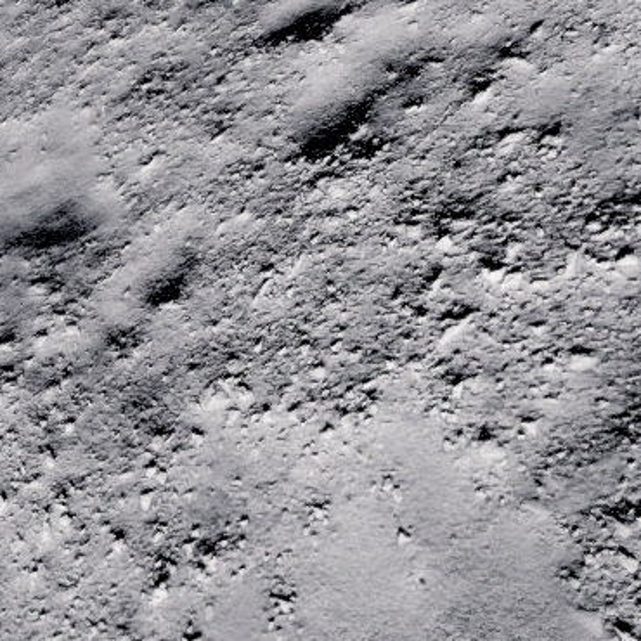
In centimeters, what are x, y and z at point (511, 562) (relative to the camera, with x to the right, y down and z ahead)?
(70, 86, 207)

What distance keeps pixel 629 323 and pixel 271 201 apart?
201 centimetres

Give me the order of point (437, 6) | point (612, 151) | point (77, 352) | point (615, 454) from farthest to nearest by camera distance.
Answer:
point (77, 352)
point (437, 6)
point (612, 151)
point (615, 454)

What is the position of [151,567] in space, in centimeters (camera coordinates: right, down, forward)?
(-76, 112, 278)

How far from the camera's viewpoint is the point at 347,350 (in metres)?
2.68

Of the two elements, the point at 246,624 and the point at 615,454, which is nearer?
the point at 615,454

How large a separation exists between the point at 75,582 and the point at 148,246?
72.8 inches

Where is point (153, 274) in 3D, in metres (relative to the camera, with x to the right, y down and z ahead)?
(-1.01, -0.30, 3.48)

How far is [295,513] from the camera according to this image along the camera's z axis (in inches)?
100

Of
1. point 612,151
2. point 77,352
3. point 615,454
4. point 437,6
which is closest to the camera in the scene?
point 615,454

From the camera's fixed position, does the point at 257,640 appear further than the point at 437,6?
No

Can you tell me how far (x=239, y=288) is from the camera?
3.12 meters

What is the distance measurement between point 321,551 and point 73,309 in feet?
7.49

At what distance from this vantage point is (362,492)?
243 centimetres

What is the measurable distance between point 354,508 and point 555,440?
34.3 inches

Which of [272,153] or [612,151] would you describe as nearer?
[612,151]

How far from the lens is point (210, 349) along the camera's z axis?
307cm

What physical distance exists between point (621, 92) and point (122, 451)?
3099 millimetres

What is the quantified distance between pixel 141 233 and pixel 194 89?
118 cm

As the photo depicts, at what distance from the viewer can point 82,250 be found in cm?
388

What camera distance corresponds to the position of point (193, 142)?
376 cm

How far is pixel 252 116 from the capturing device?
11.7ft

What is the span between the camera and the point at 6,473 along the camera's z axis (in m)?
3.42
